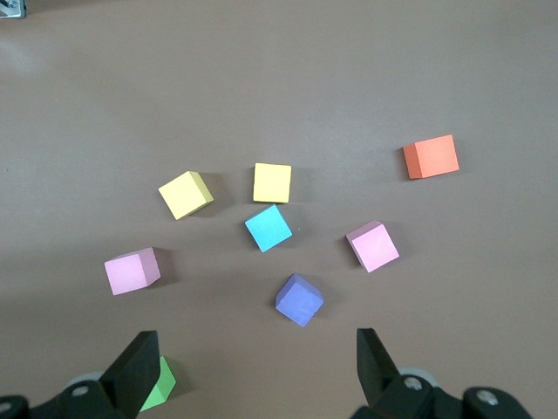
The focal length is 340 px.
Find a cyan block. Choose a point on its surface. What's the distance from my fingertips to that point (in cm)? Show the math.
Where the fingertips would meet: pixel (258, 333), depth ~ 16.4 cm
Cyan block: pixel (268, 227), depth ~ 56.1 cm
Ahead = object depth - fingertip depth = 56.1 - 16.4 = 39.7 cm
Right of the fingertips ~ -1.1 cm
Down from the fingertips ~ -3.2 cm
Total distance = sqrt(ahead**2 + right**2 + down**2) = sqrt(39.7**2 + (-1.1)**2 + (-3.2)**2) = 39.8 cm
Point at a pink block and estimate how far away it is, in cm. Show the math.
Pixel: (370, 242)
Opposite edges: (362, 226), (383, 264)
Apparent size = sqrt((383 - 362)**2 + (264 - 226)**2) = 43 px
Actual size ~ 7.3 cm
Depth = focal length * actual size / apparent size = 340 * 7.3 / 43 = 57.7 cm
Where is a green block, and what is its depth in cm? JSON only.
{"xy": [166, 383], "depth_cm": 61.6}
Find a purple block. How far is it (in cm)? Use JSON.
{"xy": [299, 300], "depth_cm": 57.3}
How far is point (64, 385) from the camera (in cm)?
65.4
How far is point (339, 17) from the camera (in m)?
0.59
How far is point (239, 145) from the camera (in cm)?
61.4
